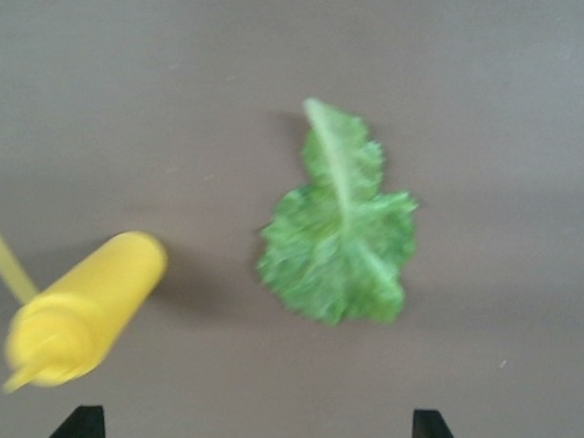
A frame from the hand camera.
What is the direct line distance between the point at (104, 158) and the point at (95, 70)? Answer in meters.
0.06 m
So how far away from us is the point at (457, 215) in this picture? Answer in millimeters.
393 mm
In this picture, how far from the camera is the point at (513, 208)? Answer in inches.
15 in
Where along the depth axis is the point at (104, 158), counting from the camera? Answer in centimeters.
39 cm
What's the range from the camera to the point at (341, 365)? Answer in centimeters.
42 cm
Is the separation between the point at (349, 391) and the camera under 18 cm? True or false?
false
